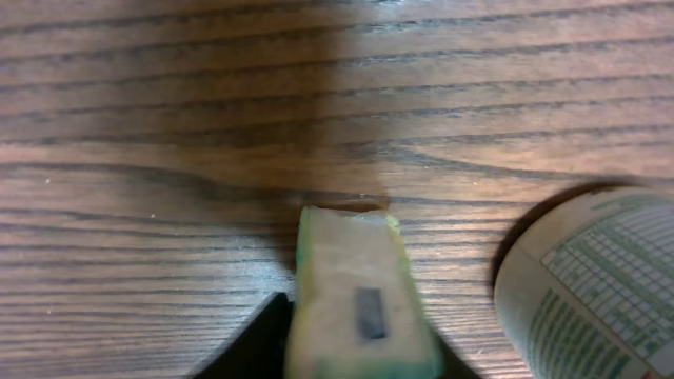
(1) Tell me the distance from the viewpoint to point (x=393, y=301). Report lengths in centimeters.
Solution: 6.8
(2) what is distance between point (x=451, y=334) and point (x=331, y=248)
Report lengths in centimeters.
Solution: 7.5
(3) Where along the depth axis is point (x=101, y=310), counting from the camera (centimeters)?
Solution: 10.6
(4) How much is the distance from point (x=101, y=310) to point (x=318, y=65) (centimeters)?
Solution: 9.9
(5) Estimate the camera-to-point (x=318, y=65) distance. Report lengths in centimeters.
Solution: 8.1
